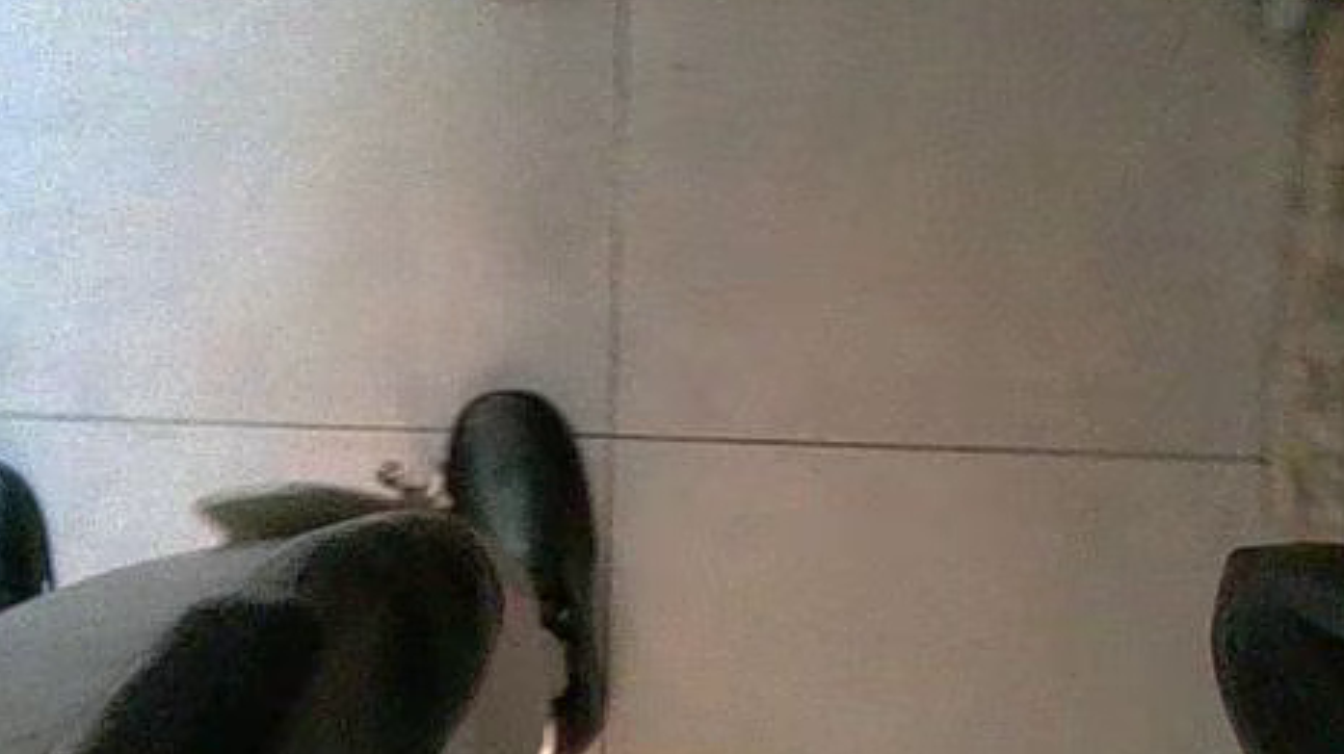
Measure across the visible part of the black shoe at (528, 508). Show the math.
True size: about 17.7 cm
Edges: (484, 396), (605, 702)
Size in the image = sqrt((605 - 484)^2 + (702 - 396)^2) = 329 px
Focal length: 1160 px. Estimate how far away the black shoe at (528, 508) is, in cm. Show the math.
Depth = focal length * true size / size in the image = 1160 * 17.7 / 329 = 62.4 cm
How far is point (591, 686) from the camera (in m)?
0.619
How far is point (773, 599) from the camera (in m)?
0.627
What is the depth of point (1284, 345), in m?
0.636
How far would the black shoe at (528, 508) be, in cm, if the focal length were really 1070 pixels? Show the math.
Depth = focal length * true size / size in the image = 1070 * 17.7 / 329 = 57.6 cm
